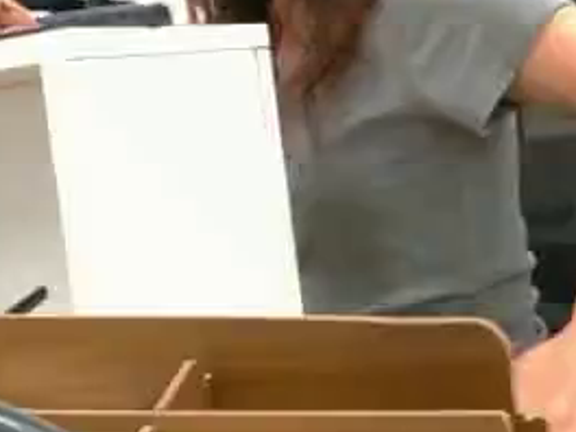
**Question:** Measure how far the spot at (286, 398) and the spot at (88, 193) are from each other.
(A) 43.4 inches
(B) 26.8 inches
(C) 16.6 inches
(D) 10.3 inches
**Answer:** D

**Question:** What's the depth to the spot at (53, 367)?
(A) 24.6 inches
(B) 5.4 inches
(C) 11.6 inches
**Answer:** C

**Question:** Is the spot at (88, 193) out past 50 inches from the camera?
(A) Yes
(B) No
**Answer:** B

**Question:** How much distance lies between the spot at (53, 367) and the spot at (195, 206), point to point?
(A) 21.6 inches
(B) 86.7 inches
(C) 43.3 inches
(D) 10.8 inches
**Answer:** D

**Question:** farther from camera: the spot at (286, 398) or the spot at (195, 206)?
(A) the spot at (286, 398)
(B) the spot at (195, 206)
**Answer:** B

